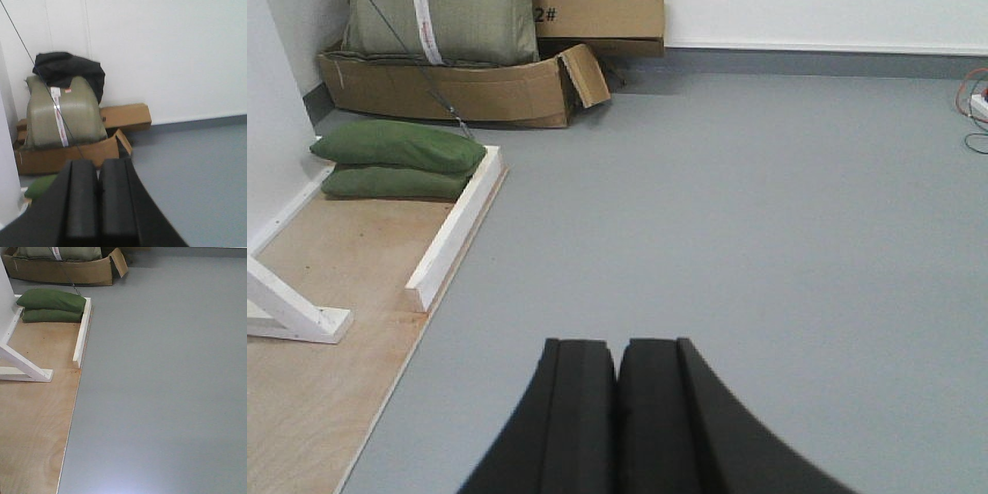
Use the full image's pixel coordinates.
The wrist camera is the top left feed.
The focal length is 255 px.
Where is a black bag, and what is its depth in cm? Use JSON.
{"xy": [70, 70], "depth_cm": 209.3}
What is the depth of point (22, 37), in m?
2.259
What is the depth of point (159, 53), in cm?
233.6
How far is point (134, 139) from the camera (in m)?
2.529
